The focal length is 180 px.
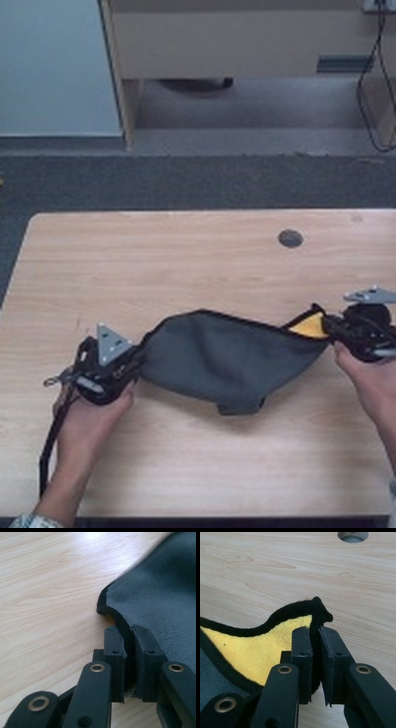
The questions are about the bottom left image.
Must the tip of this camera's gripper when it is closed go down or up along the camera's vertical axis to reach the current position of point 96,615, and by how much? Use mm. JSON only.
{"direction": "up", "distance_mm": 23}

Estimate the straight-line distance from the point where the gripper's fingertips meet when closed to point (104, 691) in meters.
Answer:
0.058

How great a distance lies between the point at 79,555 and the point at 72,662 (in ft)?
0.550

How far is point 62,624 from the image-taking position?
0.186 metres

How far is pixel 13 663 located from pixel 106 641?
114 mm

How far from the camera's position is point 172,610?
164mm

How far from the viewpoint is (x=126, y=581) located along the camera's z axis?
193 millimetres

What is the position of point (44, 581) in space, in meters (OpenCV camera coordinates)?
(-0.068, -0.062, 0.231)

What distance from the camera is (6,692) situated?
15.0 centimetres

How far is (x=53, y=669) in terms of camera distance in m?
0.158

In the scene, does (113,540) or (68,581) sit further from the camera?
(113,540)

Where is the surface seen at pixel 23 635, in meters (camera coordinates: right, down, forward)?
(-0.074, 0.005, 0.183)

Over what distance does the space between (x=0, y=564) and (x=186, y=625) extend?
0.262m

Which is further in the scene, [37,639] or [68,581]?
[68,581]

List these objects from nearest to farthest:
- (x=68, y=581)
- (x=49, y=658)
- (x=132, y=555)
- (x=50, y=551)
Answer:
(x=49, y=658), (x=68, y=581), (x=132, y=555), (x=50, y=551)

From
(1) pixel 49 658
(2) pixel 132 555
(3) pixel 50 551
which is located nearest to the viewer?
(1) pixel 49 658

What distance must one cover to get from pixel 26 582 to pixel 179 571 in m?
0.183

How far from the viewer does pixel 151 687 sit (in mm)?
77

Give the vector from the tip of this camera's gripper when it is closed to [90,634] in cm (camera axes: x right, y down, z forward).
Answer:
(-2.3, -0.3, 6.3)

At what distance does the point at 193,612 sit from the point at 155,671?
0.111m

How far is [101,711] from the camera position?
0.165ft

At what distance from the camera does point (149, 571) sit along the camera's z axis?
19.2 centimetres

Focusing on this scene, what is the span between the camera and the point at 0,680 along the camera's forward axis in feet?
0.514

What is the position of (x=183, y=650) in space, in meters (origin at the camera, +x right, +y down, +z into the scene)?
(0.065, 0.016, 0.132)

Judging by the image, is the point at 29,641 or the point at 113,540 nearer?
the point at 29,641

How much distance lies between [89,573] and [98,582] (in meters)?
0.024

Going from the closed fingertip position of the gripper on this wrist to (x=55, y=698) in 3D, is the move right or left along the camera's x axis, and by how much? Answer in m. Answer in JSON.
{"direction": "left", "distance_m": 0.030}
